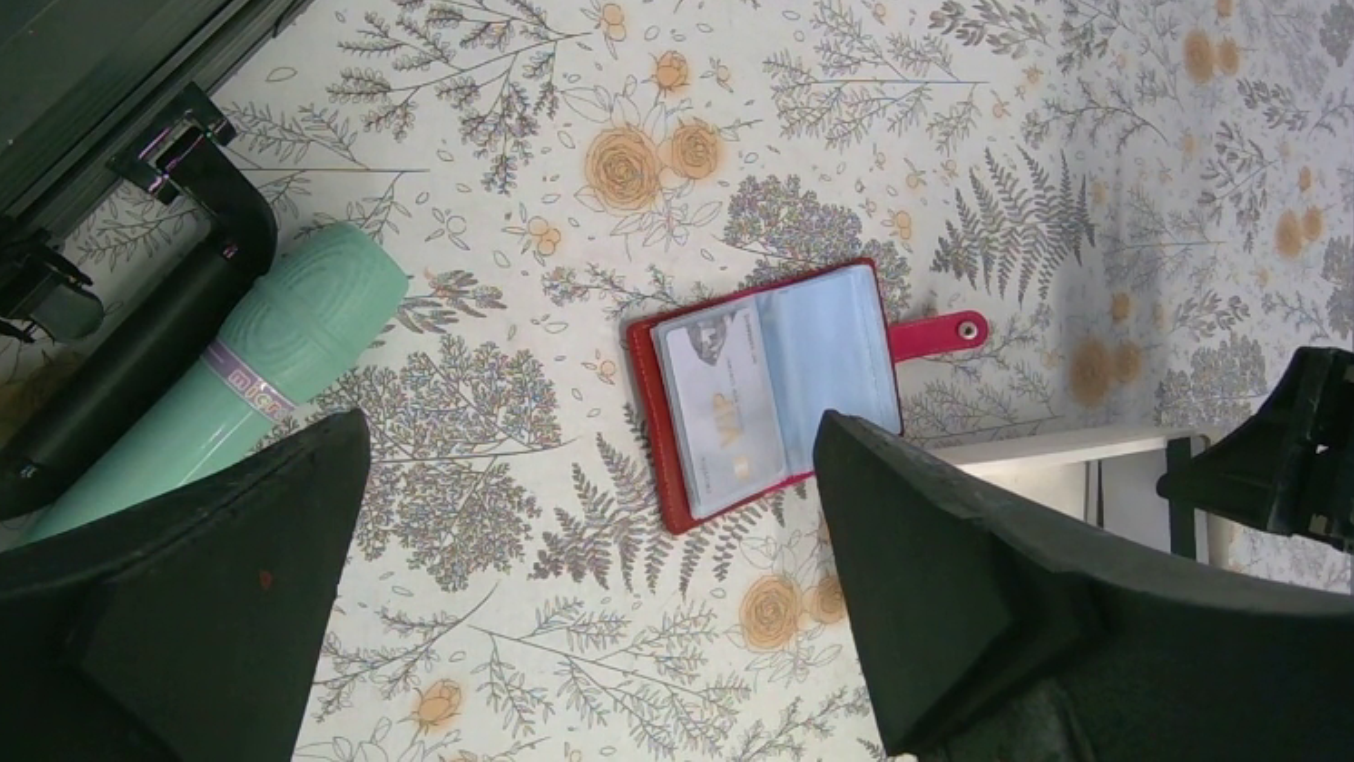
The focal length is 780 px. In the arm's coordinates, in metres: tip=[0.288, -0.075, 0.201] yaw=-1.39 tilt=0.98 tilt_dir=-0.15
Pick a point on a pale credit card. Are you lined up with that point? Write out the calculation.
Pale credit card: at (714, 343)
Where the gripper would land if lowered vertically: (397, 393)
Offset right in the picture ~ 0.147 m
Offset up in the picture ~ 0.022 m
Picture right, in the arm's axes = (cos(yaw), sin(yaw)) = (cos(-1.39), sin(-1.39)) = (0.180, -0.984)
Picture up, in the arm's axes = (-sin(yaw), cos(yaw)) = (0.984, 0.180)
Move = offset right * picture right + offset up * picture up = 0.147 * (0.180, -0.984) + 0.022 * (0.984, 0.180) = (0.048, -0.141) m
Target = tip + move = (0.288, -0.075) + (0.048, -0.141) = (0.336, -0.216) m
Distance to move = sqrt(0.048**2 + (-0.141)**2) = 0.149 m
Lined up (within 0.02 m)? 0.149 >= 0.02, so no
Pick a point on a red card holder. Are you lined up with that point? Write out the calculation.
Red card holder: at (942, 334)
Where the gripper would land if lowered vertically: (397, 393)
Offset right in the picture ~ 0.295 m
Offset up in the picture ~ 0.027 m
Picture right, in the arm's axes = (cos(yaw), sin(yaw)) = (cos(-1.39), sin(-1.39)) = (0.180, -0.984)
Picture up, in the arm's axes = (-sin(yaw), cos(yaw)) = (0.984, 0.180)
Move = offset right * picture right + offset up * picture up = 0.295 * (0.180, -0.984) + 0.027 * (0.984, 0.180) = (0.080, -0.285) m
Target = tip + move = (0.288, -0.075) + (0.080, -0.285) = (0.368, -0.360) m
Distance to move = sqrt(0.080**2 + (-0.285)**2) = 0.296 m
Lined up (within 0.02 m)? 0.296 >= 0.02, so no
